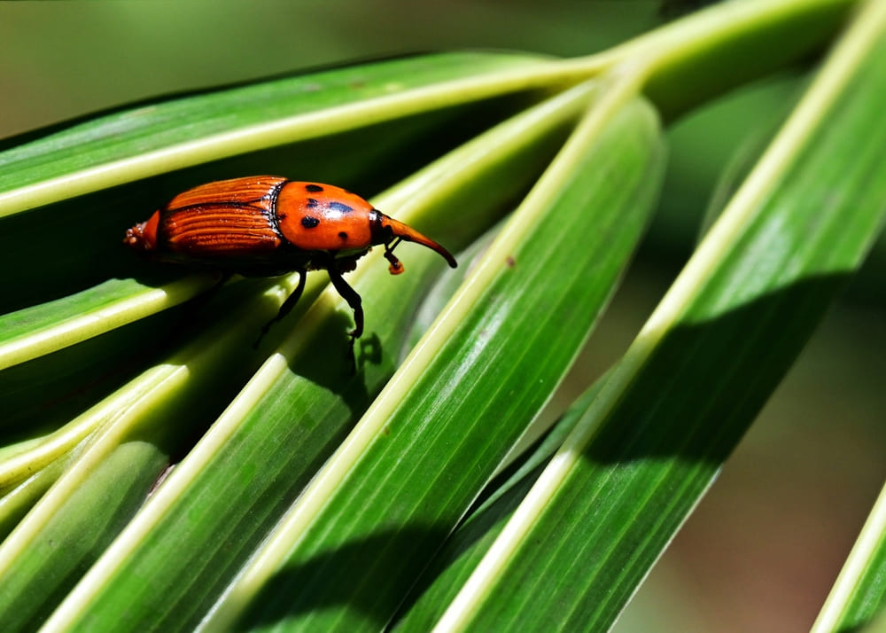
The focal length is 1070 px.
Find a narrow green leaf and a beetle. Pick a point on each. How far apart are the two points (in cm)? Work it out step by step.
Narrow green leaf: at (462, 414), depth: about 10.2 cm
Beetle: at (275, 234), depth: about 11.7 cm
Difference across the image: about 2.7 cm
Depth difference = 11.7 - 10.2 = 1.5 cm
Total distance = sqrt(difference across the image^2 + depth difference^2) = sqrt(2.7^2 + 1.5^2) = 3.1 cm
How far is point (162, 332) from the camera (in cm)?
10.4
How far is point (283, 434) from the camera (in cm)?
10.0
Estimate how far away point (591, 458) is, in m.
0.100
